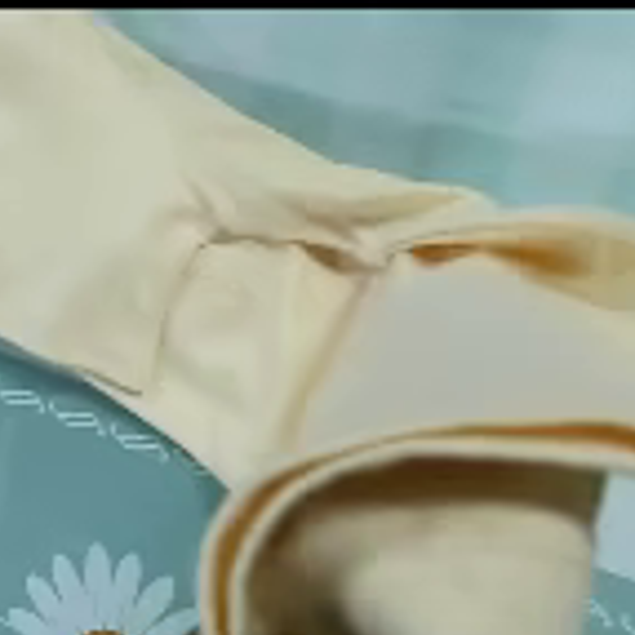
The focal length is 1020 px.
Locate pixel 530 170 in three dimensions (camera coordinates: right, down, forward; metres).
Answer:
(0.087, -0.059, 0.438)

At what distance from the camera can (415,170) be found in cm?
45.2

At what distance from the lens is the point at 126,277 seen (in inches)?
18.86

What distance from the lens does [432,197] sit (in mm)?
443

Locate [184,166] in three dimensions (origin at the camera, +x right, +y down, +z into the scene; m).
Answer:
(-0.061, -0.069, 0.473)

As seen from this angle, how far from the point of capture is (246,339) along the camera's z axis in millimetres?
464

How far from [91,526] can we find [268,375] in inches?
4.78

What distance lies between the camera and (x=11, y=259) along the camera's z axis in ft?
1.616

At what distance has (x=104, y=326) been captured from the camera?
1.581ft

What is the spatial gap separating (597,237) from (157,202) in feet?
0.634

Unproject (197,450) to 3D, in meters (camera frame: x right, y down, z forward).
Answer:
(-0.056, 0.062, 0.470)

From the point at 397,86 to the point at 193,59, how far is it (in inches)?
3.82

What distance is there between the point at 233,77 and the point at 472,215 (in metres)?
0.128

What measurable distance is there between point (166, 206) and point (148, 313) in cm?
5.0

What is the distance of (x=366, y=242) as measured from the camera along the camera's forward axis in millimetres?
451

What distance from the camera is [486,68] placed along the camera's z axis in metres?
0.445

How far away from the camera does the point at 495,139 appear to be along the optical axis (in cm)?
44.3
